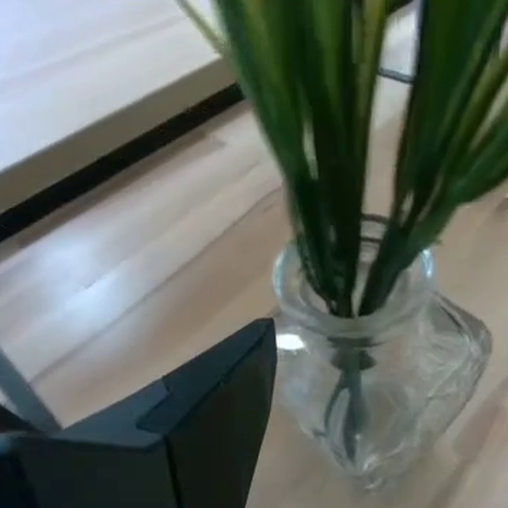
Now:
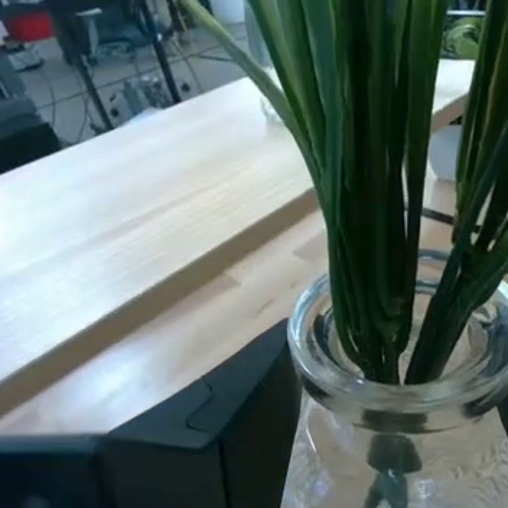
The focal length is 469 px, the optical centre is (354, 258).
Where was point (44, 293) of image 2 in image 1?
[55, 87]
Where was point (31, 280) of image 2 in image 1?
[37, 78]
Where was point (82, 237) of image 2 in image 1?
[83, 44]
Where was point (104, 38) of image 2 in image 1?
out of view
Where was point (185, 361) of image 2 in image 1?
[178, 212]
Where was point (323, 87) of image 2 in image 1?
moved
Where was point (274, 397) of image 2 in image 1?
on the gripper
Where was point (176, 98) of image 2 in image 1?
out of view
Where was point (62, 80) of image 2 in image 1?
out of view
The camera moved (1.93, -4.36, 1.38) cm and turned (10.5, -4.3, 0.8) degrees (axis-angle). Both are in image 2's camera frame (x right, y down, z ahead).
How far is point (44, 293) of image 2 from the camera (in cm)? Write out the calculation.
In image 1: (55, 87)
Lens distortion: small
With the camera's turn undone = (55, 87) rotated by (-10.5, 4.3, -0.8) degrees = (113, 188)
Disparity in y = 188 − 293 = -105 px
Pixels from centre = 188 − 258 = -70 px
Depth = (focal length × move down − pixels from centre × move ahead) ÷ disparity = (469 × (-4.36) − (-70) × 1.38) ÷ (-105) = (-2044.84 − (-96.6)) ÷ (-105) = -1948.24 ÷ (-105) = 18.6 cm
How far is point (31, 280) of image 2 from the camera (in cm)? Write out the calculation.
In image 1: (37, 78)
Lens distortion: too large to triangulate
Depth by eye ≈ 18.8 cm
